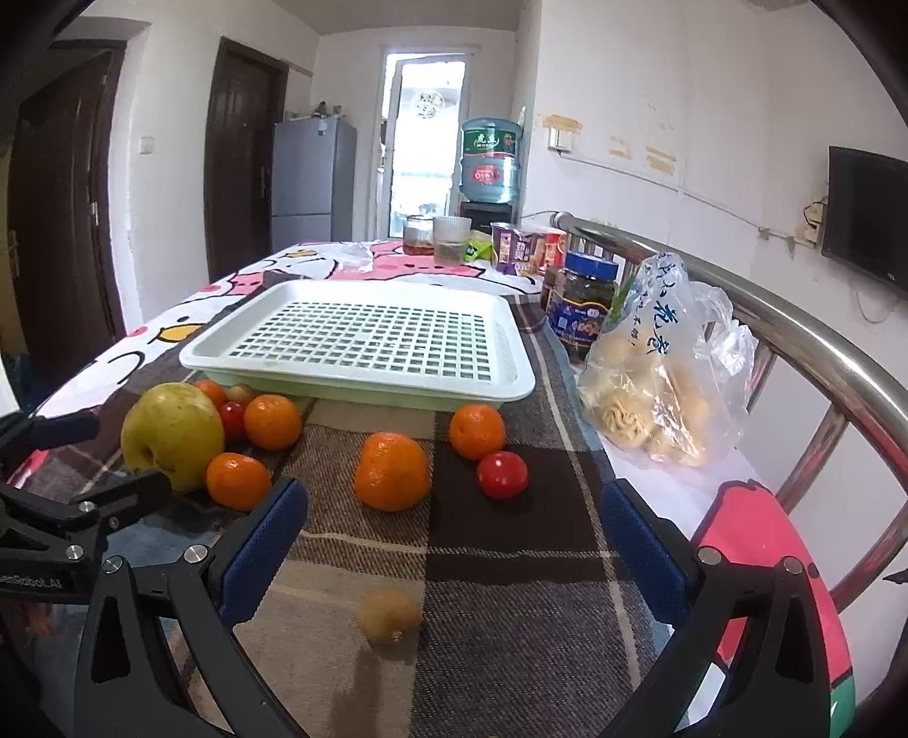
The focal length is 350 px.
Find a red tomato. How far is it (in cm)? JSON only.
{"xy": [503, 475], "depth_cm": 19.6}
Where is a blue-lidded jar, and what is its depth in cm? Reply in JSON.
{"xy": [584, 288], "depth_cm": 34.9}
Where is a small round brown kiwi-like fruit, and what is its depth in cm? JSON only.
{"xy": [389, 611], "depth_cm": 11.8}
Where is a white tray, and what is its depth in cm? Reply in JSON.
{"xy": [404, 344], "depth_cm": 35.6}
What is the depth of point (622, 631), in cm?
12.5
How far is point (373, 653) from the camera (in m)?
0.114
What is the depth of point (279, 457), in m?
0.213
